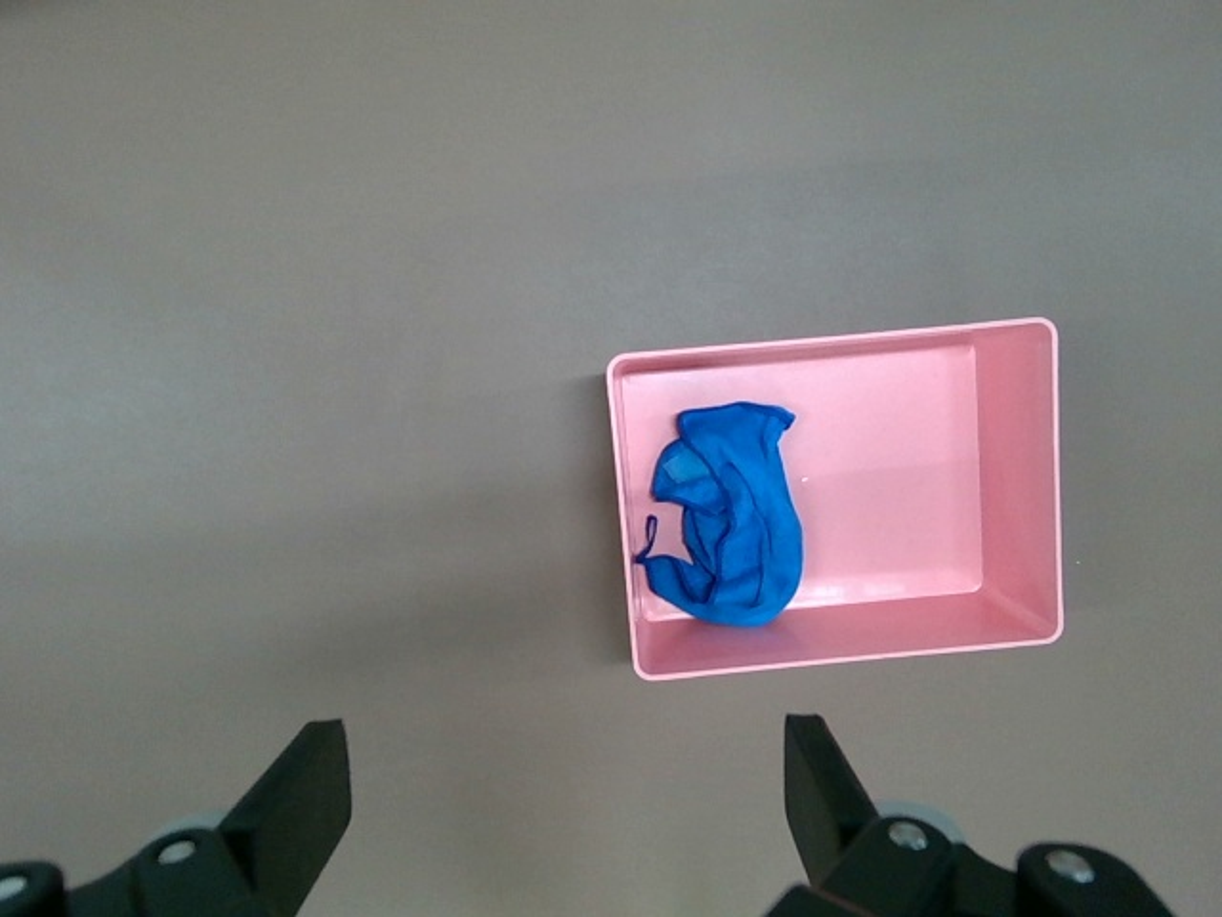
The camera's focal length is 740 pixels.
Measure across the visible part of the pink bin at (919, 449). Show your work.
Physical size: about 33.7 cm
Opposite edges: (621, 518), (1059, 479)
Size in pixels = sqrt((1059 - 621)^2 + (518 - 479)^2) = 440 px
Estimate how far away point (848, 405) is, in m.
0.63
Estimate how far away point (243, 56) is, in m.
0.59
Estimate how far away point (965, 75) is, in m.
0.59
